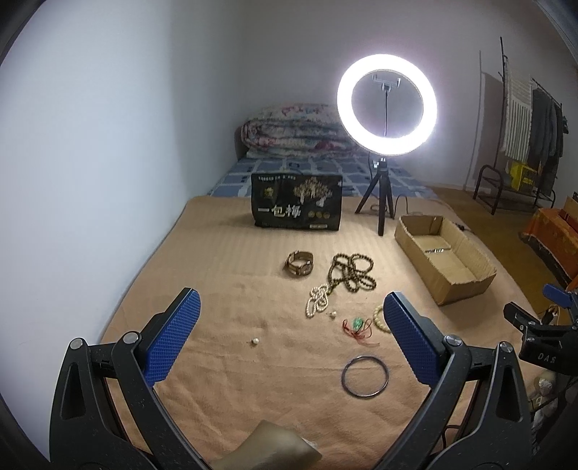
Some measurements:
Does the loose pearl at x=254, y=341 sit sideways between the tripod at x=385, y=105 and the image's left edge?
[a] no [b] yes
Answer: [b]
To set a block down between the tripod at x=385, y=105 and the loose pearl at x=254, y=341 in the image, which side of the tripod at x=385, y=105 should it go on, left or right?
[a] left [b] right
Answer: [a]
